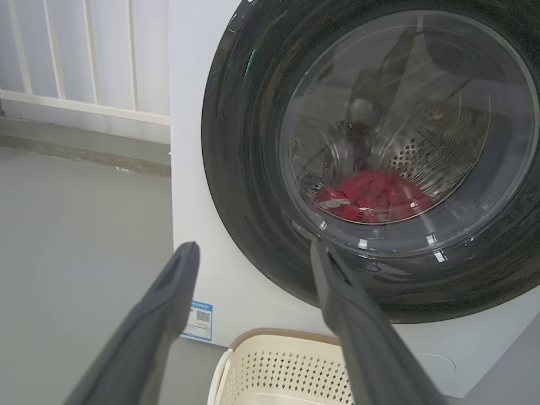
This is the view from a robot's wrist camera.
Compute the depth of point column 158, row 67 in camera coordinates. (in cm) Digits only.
93.3

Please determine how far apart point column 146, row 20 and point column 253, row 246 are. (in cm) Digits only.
86.8

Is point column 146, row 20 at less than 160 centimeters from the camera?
yep

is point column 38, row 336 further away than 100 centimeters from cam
nope

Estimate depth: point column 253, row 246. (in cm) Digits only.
38.8

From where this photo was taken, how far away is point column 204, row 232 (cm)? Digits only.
42.8

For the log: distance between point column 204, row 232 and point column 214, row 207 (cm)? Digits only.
4.9

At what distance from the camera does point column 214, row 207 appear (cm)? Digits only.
40.4

